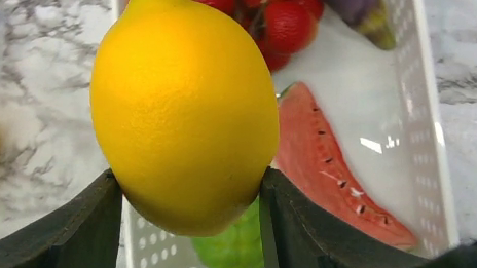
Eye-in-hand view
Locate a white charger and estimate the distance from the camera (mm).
This image doesn't seem to have a white charger in it.
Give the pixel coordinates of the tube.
There isn't a tube in this view.
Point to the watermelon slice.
324,174
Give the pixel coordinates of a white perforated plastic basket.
422,82
